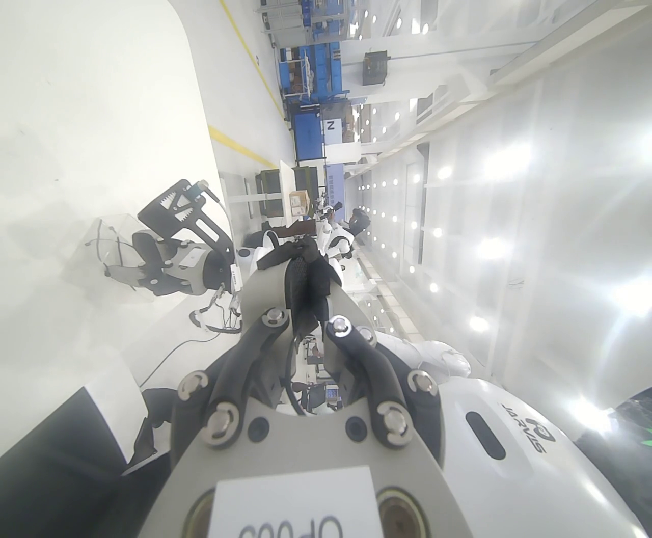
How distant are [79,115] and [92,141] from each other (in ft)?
0.097

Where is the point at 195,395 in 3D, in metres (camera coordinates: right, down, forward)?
(-0.038, 0.041, 0.072)

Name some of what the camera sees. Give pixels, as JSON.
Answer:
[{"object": "clear box", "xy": [112, 239]}]

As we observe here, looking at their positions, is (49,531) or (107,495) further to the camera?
(107,495)

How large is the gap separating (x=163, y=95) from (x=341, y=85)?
5623mm

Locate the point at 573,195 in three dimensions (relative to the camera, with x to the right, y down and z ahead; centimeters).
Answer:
(359.6, -99.7, 314.2)

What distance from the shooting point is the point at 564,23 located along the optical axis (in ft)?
9.970

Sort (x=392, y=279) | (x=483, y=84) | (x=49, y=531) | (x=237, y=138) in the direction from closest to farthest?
(x=49, y=531) < (x=237, y=138) < (x=483, y=84) < (x=392, y=279)

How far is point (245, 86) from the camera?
2.904 metres

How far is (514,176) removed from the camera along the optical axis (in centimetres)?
384.0

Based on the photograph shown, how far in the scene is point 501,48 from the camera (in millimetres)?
3856

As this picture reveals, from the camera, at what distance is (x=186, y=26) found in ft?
5.713

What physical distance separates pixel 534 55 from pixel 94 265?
5.670 m

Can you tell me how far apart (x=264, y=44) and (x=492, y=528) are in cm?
542.9

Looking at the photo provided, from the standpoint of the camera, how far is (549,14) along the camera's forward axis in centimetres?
322.4

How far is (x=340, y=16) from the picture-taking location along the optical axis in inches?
153.15

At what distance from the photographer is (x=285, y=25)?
12.603 feet

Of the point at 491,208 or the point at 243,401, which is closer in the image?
the point at 243,401
